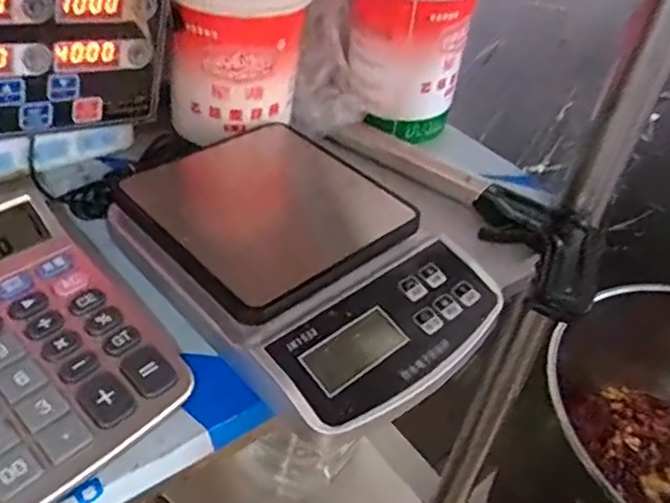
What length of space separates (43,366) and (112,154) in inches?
9.31

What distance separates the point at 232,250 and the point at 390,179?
0.173 m

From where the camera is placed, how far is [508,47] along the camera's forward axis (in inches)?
39.96

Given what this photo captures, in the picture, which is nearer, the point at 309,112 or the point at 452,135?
the point at 309,112

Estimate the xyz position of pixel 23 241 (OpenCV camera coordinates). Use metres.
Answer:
(-0.187, -0.006, 0.372)

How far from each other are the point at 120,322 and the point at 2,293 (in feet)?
0.223

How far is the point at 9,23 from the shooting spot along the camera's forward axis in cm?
34.2

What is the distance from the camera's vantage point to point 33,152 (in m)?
0.460

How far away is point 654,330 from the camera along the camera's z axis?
1065 mm

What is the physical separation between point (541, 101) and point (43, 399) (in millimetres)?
967

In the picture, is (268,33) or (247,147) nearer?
(268,33)

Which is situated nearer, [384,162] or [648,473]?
[384,162]

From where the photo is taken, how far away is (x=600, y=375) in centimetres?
116.9

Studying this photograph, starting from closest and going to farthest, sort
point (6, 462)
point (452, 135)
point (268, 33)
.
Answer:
point (6, 462) → point (268, 33) → point (452, 135)

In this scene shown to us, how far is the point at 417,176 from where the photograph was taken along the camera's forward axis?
531 mm

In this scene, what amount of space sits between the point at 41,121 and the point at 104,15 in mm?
78

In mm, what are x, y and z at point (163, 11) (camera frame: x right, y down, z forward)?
(-111, -155, 398)

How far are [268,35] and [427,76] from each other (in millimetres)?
145

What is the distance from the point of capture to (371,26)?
1.692 ft

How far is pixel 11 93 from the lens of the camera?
367mm

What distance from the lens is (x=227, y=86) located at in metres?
0.452

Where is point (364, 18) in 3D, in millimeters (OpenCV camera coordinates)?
(24, -191, 515)

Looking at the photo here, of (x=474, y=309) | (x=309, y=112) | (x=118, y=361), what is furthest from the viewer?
(x=309, y=112)
